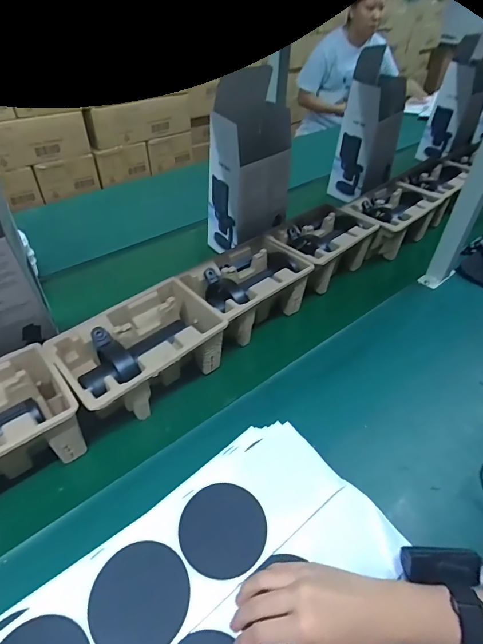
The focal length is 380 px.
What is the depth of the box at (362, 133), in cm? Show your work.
Opposite edges: (381, 45), (347, 203)
True span ≈ 45.8 cm
Span in pixels = √((381 - 347)² + (203 - 45)²) = 162 px
Depth = focal length · true span / span in pixels = 380 · 45.8 / 162 = 107.4 cm
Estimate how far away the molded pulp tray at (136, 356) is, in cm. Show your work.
Opposite edges: (77, 398), (211, 306)
True span ≈ 25.1 cm
Span in pixels = √((211 - 77)² + (398 - 306)²) = 163 px
Depth = focal length · true span / span in pixels = 380 · 25.1 / 163 = 58.5 cm
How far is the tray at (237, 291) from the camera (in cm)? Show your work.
Opposite edges: (178, 278), (313, 265)
True span ≈ 25.2 cm
Span in pixels = √((313 - 178)² + (278 - 265)²) = 136 px
Depth = focal length · true span / span in pixels = 380 · 25.2 / 136 = 70.4 cm
